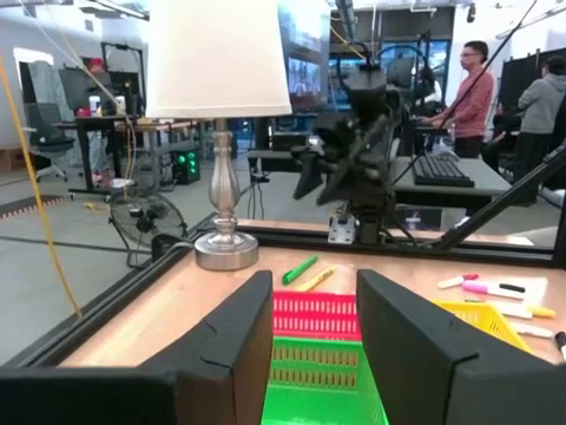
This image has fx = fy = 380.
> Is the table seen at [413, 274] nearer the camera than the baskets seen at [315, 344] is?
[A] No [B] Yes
[A] No
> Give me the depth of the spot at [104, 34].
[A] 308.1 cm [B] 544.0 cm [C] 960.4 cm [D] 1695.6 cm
[B] 544.0 cm
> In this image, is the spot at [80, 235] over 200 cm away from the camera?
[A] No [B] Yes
[B] Yes
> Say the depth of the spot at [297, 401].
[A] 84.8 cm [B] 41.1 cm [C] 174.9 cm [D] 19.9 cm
[B] 41.1 cm
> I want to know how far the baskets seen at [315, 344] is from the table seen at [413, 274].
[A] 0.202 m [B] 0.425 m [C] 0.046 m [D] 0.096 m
[B] 0.425 m
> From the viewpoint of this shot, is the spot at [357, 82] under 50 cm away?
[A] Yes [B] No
[B] No
